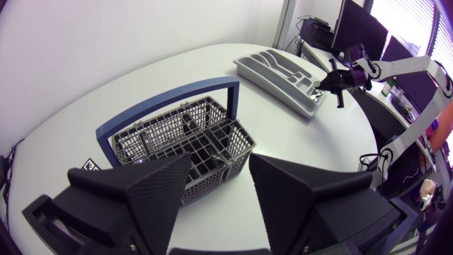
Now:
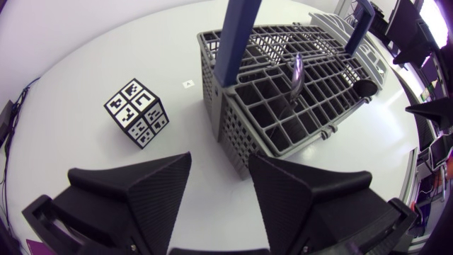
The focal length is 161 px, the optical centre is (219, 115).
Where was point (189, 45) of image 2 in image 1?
hidden
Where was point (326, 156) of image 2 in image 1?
[229, 198]
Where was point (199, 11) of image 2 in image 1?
[138, 81]
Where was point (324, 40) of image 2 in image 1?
[206, 112]
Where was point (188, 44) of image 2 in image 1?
hidden
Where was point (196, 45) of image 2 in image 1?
hidden
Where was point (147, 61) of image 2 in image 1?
hidden
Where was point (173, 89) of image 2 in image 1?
hidden
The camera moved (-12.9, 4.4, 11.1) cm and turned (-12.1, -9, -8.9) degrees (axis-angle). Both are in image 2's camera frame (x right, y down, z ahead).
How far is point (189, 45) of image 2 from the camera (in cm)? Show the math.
In image 1: hidden, so can't triangulate
Depth by eye ~ 33.2 cm
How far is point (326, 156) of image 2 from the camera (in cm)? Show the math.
In image 1: (229, 198)
Lens distortion: too large to triangulate
Depth by eye ~ 21.7 cm
